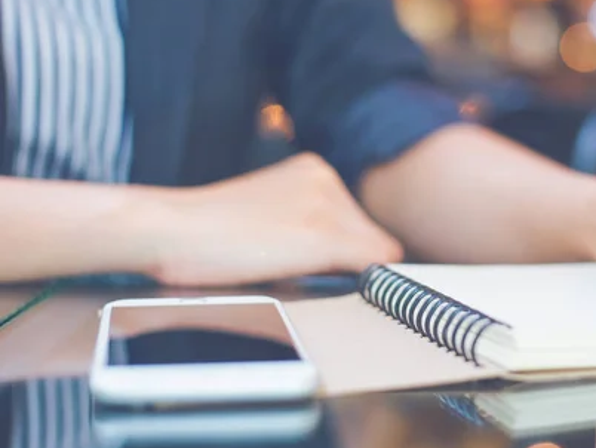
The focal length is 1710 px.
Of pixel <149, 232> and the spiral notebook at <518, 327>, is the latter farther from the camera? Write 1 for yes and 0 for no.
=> 0
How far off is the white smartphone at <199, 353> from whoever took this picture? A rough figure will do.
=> 22 inches
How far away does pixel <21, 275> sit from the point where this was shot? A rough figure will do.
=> 29 inches
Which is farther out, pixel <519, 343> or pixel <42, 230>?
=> Pixel <42, 230>
